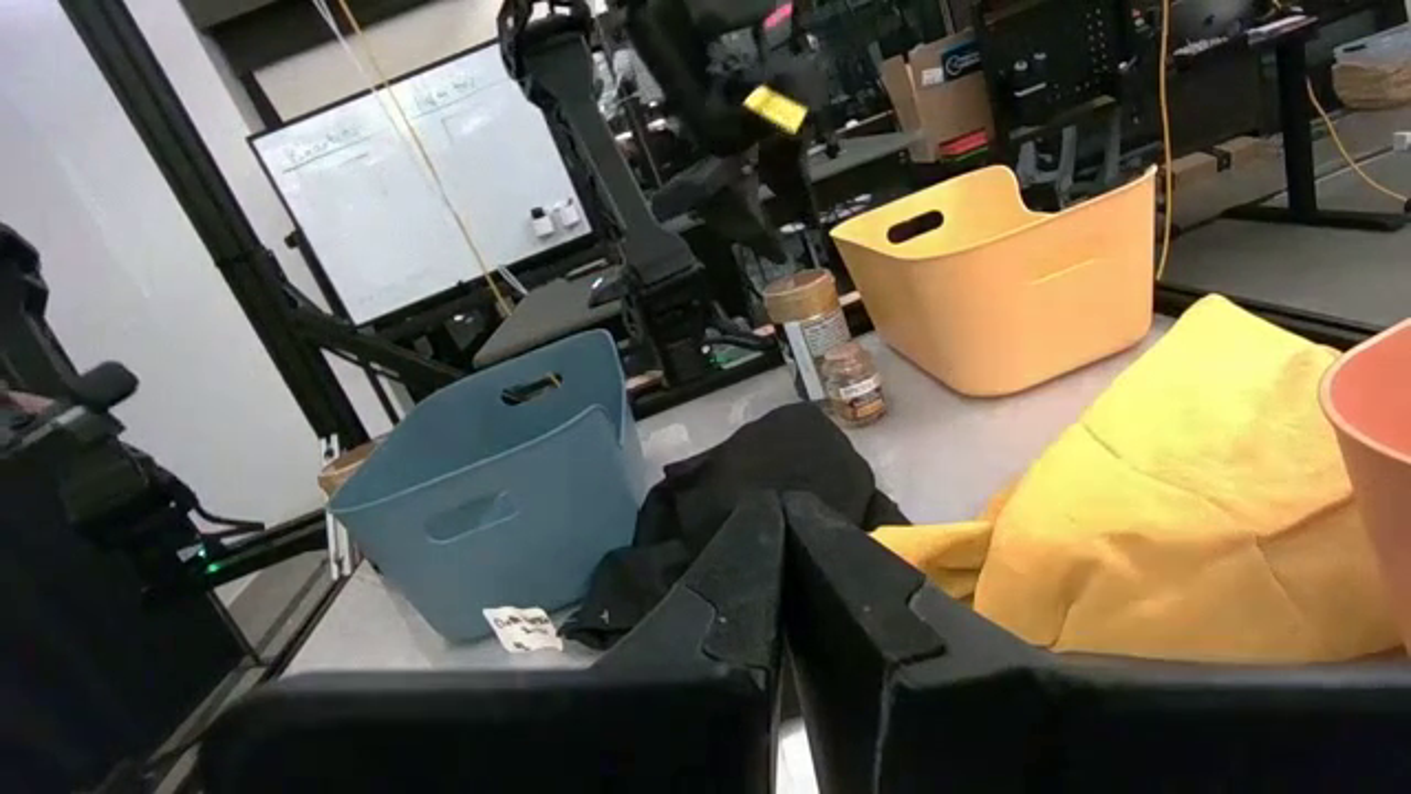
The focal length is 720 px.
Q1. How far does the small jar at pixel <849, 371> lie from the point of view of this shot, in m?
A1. 0.562 m

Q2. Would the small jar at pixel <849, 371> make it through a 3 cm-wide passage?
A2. no

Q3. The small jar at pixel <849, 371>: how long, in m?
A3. 0.064 m

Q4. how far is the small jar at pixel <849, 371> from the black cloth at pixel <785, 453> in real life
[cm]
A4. 14.6 cm

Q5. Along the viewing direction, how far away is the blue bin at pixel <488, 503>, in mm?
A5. 469 mm

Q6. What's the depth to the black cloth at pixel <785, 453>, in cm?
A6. 44.0 cm

